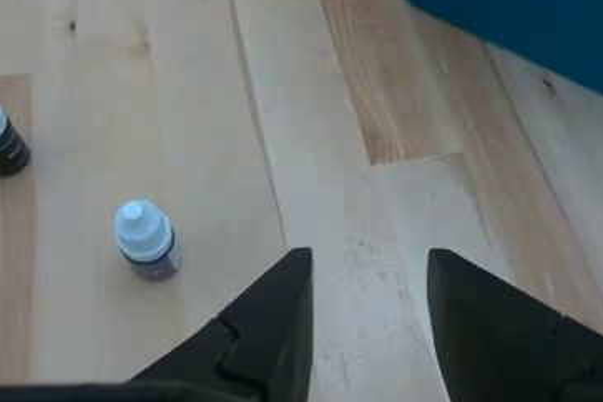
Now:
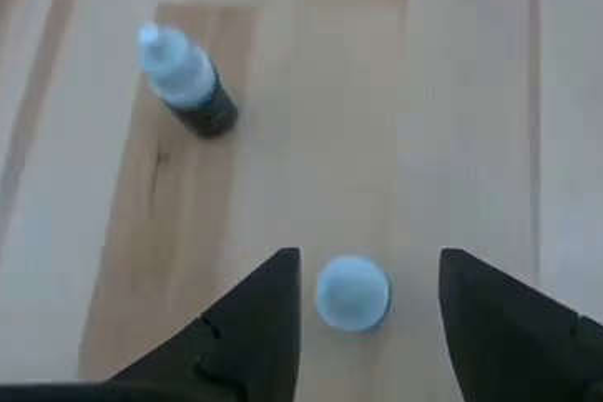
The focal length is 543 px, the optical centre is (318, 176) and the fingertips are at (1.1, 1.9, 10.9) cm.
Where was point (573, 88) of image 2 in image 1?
[274, 91]
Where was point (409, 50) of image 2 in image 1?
[159, 88]
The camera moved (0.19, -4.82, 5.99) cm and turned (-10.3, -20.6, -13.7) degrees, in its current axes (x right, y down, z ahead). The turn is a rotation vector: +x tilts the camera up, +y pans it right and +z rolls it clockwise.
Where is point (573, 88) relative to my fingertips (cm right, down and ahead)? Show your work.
Same point in image 1: (274, 91)
Lens distortion: small
Corrected for the turn = (274, 91) rotated by (10.3, 20.6, 13.7) degrees = (511, -4)
Parallax in y = -4 − 88 = -92 px
Pixels from centre = -4 − 176 = -180 px
Depth = (focal length × move down − pixels from centre × move ahead) / parallax = (543 × (-4.82) − (-180) × 5.99) / (-92) = (-2617.26 − (-1078.2)) / (-92) = -1539.06 / (-92) = 16.7 cm
Right of the camera = (x − centre x) × depth / focal length = (573 − 318) × 16.7 / 543 = 7.8 cm
Down from the camera = (y − centre y) × depth / focal length = (88 − 176) × 16.7 / 543 = -2.7 cm
From the fingertips = (right, down, depth) − fingertips = (7.8, -2.7, 16.7) − (1.1, 1.9, 10.9) = (6.7, -4.6, 5.8) cm
Between the fingers? no
